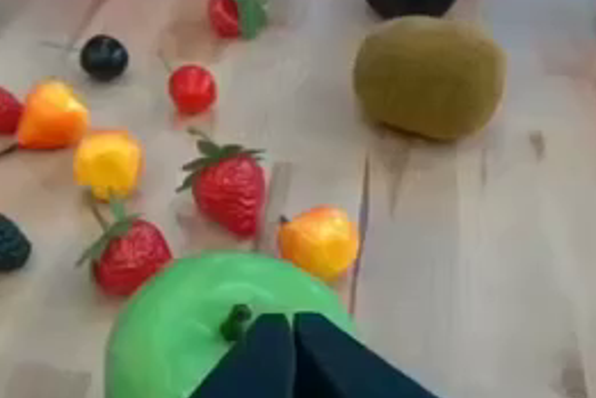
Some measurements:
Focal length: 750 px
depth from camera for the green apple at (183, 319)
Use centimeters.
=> 20
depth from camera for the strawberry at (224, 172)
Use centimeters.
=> 31
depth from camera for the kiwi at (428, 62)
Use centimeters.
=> 35
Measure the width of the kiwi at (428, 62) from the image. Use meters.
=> 0.07
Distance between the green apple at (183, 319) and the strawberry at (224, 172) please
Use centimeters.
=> 12
